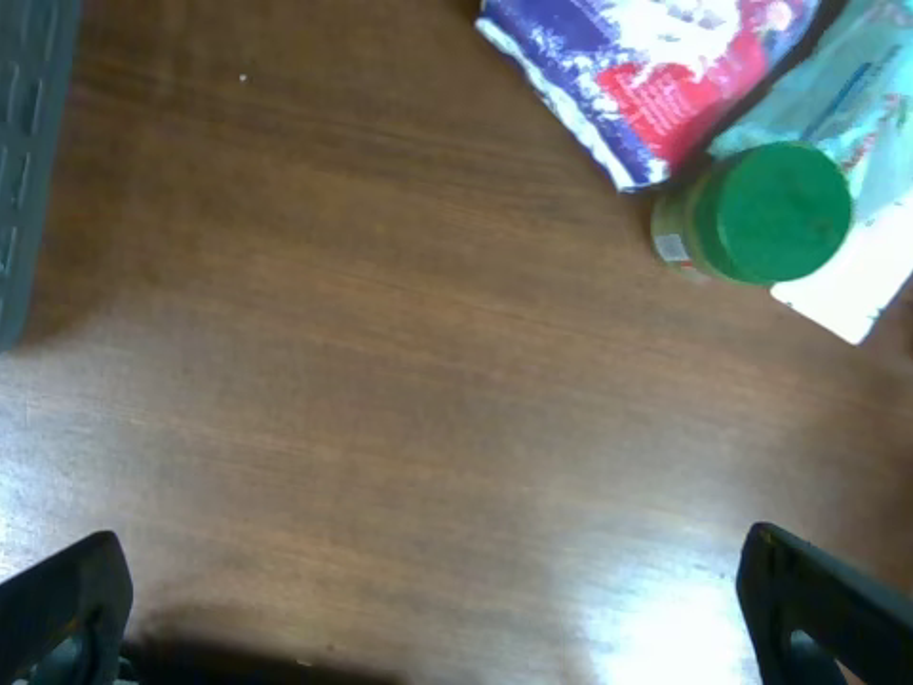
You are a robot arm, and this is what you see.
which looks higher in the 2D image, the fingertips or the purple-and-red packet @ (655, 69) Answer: the purple-and-red packet @ (655, 69)
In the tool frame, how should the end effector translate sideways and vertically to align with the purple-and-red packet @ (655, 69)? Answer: 10.5 centimetres to the right, then 6.1 centimetres up
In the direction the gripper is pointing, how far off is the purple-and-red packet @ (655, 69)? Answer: 25.4 centimetres
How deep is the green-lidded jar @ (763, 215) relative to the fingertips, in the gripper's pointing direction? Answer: 21.2 centimetres
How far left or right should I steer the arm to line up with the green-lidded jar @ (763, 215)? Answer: 15.1 centimetres to the right
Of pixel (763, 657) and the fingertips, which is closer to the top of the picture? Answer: the fingertips
